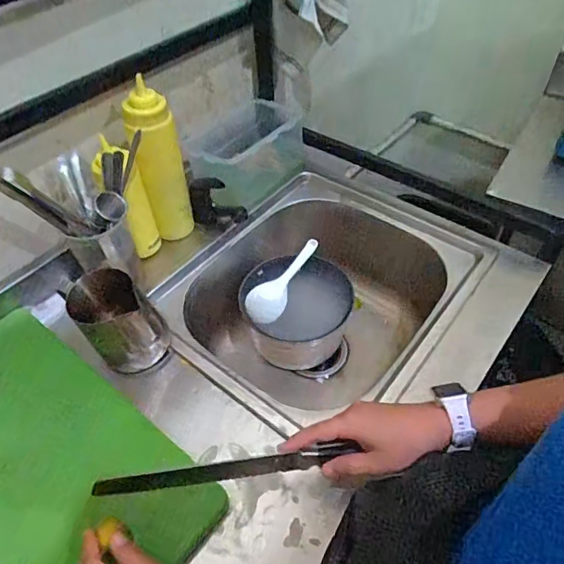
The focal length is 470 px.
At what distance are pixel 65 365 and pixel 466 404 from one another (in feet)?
1.45

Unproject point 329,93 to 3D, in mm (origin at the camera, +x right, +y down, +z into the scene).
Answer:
(143, -572, 1426)

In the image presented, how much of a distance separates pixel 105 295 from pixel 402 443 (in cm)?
33.9

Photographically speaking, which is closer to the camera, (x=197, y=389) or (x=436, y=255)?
(x=197, y=389)

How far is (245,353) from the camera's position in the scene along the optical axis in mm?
790

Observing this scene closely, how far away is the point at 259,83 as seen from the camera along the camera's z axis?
85.5cm

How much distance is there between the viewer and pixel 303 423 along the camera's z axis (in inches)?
21.30

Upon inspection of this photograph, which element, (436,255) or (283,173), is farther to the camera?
(283,173)

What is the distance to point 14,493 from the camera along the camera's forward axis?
0.47 metres

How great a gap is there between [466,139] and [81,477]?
48.08 inches

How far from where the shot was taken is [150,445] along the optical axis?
494 millimetres

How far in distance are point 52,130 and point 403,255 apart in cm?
53.4

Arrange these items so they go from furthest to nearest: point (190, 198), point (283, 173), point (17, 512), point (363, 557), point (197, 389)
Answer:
point (283, 173) > point (190, 198) > point (197, 389) > point (17, 512) > point (363, 557)

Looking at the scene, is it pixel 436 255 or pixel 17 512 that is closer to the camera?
pixel 17 512

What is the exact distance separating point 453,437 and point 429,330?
0.22 metres

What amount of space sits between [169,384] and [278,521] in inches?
7.90

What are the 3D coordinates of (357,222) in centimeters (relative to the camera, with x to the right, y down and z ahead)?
(12.4, -9.7, 77.0)

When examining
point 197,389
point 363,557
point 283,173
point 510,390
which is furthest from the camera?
point 283,173

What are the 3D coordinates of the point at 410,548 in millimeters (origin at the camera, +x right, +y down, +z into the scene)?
(96, 200, 354)

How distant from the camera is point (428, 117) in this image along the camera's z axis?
4.252 feet

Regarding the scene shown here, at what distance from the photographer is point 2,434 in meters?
0.51

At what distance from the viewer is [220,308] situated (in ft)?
2.64

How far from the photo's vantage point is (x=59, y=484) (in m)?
0.47
